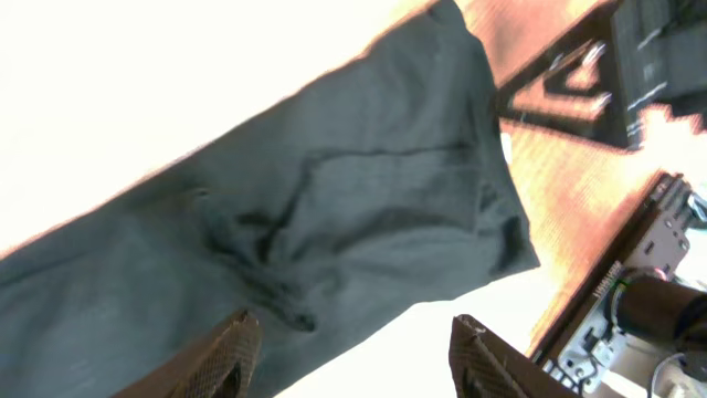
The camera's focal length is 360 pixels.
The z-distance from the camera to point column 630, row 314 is 33.5cm.
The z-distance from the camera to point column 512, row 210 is 32.3cm.
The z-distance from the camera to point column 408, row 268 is 30.1cm.
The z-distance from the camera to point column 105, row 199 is 23.3cm.
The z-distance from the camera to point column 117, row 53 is 22.6cm.
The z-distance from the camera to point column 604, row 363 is 36.6cm.
